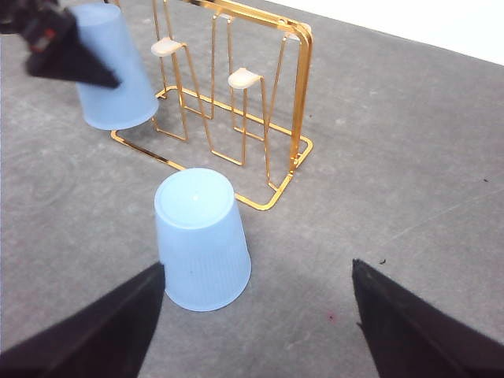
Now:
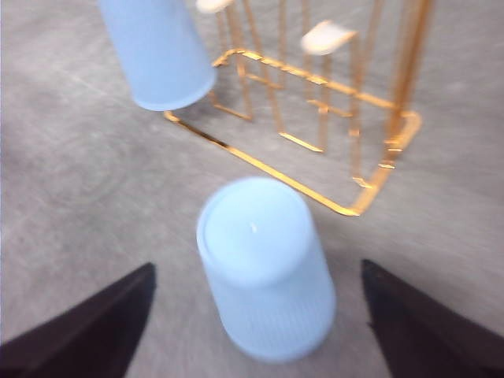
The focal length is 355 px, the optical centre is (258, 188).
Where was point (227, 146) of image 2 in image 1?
[167, 160]
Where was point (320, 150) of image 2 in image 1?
[242, 163]
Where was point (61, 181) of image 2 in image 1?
[12, 189]
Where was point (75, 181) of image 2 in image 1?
[27, 188]
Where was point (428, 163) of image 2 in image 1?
[319, 173]
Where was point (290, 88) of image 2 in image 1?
[218, 118]
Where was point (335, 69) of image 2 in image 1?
[253, 106]
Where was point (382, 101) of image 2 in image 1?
[286, 130]
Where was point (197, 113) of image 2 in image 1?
[140, 135]
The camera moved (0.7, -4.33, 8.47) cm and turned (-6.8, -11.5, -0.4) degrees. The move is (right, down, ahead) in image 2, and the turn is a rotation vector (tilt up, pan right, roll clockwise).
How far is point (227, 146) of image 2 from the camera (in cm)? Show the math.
In image 1: (167, 160)
Lens distortion: small
Corrected for the turn = (167, 160) rotated by (6.8, 11.5, 0.4) degrees = (240, 118)
Shift in y = 118 − 146 = -28 px
Pixels from centre = 118 − 188 = -70 px
Depth = (focal length × move down − pixels from centre × move ahead) ÷ shift = (355 × (-4.33) − (-70) × 8.47) ÷ (-28) = (-1537.15 − (-592.9)) ÷ (-28) = -944.25 ÷ (-28) = 33.7 cm
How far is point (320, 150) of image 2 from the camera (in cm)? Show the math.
In image 1: (242, 163)
Lens distortion: small
Corrected for the turn = (242, 163) rotated by (6.8, 11.5, 0.4) degrees = (314, 120)
Shift in y = 120 − 150 = -30 px
Pixels from centre = 120 − 188 = -68 px
Depth = (focal length × move down − pixels from centre × move ahead) ÷ shift = (355 × (-4.33) − (-68) × 8.47) ÷ (-30) = (-1537.15 − (-575.96)) ÷ (-30) = -961.19 ÷ (-30) = 32.0 cm
